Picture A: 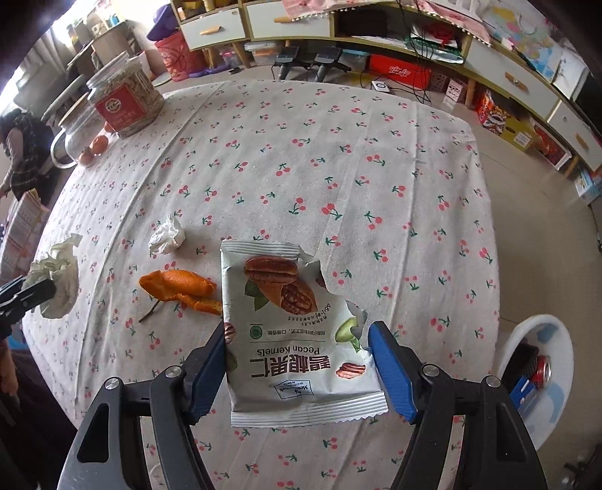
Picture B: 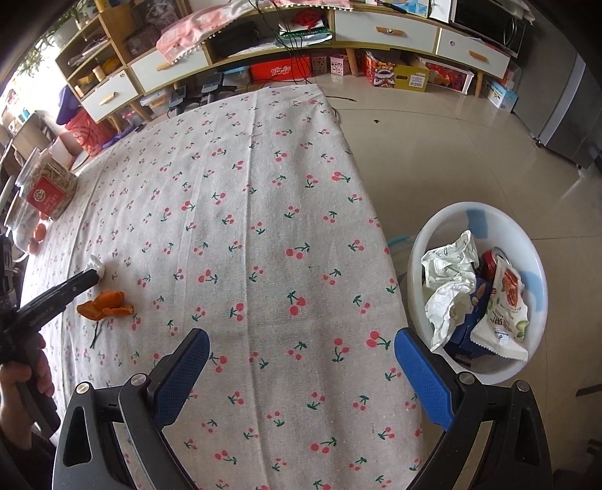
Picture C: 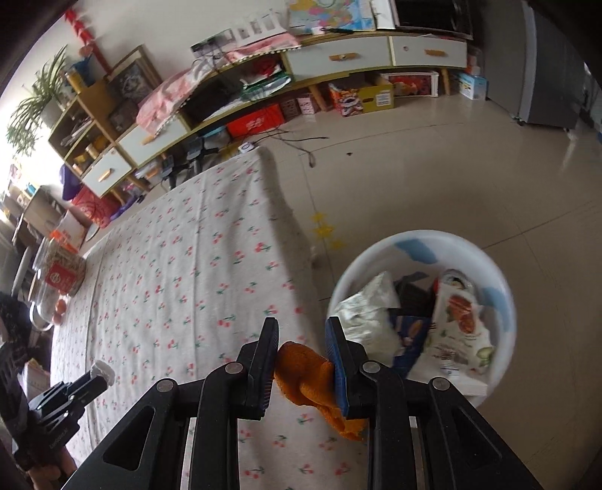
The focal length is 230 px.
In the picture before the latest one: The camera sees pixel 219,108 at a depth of 27.2 centimeters.
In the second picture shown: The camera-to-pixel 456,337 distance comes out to 16.9 centimeters.
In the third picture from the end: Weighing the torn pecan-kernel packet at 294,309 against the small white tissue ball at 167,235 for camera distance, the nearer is the torn pecan-kernel packet.
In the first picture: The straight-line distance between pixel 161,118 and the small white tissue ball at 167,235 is 25.7 centimeters.
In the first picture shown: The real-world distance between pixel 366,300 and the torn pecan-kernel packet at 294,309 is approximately 7.8 centimeters.
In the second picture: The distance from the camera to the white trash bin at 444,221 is 19.8 centimeters.
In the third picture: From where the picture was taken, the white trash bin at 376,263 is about 22.7 centimeters away.
